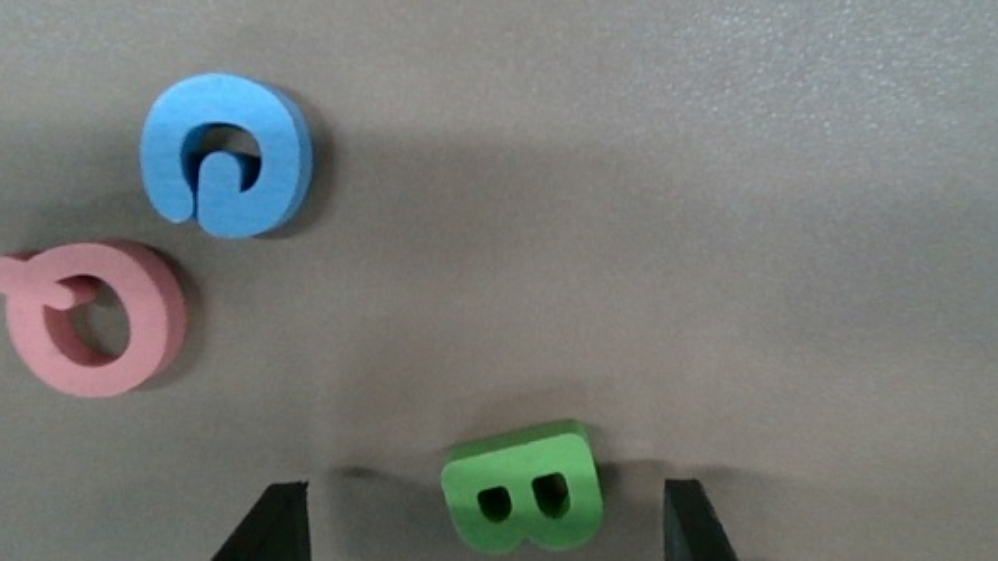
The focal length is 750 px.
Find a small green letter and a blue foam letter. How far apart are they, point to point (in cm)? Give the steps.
Small green letter: at (515, 486), depth: about 15.0 cm
Blue foam letter: at (236, 193), depth: about 14.1 cm
Offset across the image: about 7.9 cm
Depth offset = 15.0 - 14.1 = 0.9 cm
Distance = sqrt(offset across the image^2 + depth offset^2) = sqrt(7.9^2 + 0.9^2) = 8.0 cm
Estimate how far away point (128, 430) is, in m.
0.16
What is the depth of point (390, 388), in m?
0.16
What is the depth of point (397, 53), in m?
0.14
